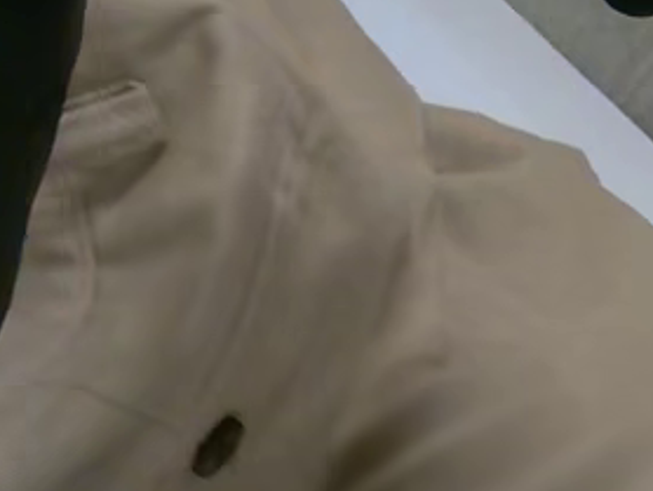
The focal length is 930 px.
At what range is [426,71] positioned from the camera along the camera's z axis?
0.571m

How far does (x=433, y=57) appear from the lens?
59.9 centimetres

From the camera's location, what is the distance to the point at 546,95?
66.6cm

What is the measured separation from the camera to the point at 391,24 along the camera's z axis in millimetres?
601
